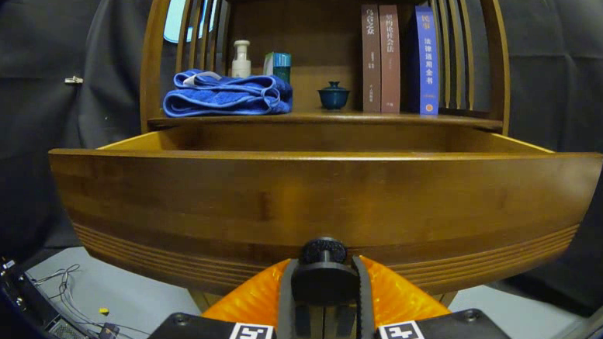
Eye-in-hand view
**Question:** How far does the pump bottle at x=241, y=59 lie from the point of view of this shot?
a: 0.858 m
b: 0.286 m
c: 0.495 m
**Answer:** c

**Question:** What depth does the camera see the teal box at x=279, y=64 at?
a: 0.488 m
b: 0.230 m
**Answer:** a

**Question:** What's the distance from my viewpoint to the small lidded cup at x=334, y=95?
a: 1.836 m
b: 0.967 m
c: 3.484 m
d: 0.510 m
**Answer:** d

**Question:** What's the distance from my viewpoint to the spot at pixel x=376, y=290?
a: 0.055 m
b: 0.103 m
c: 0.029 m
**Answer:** b

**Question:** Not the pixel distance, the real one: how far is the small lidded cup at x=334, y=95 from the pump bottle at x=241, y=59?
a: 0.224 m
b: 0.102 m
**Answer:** a

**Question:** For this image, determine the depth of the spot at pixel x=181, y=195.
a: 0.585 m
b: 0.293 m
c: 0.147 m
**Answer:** c

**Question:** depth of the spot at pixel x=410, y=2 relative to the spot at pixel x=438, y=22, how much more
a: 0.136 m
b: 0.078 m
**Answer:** b

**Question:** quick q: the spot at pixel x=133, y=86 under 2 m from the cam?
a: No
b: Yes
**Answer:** b

